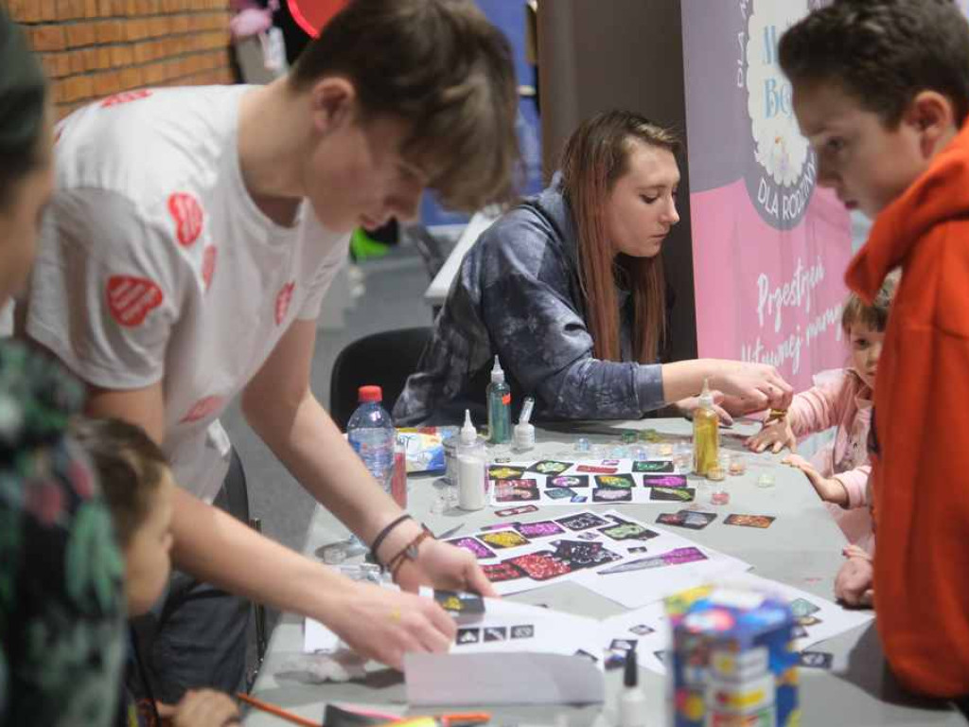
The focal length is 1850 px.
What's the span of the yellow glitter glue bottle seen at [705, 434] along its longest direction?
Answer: 13cm
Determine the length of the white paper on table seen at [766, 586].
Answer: 30cm
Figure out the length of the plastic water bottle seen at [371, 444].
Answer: 22cm
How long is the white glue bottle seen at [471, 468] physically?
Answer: 13cm
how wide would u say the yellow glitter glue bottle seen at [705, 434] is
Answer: 4cm
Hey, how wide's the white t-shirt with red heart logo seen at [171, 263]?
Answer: 40cm
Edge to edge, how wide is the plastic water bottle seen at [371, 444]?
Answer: 6cm
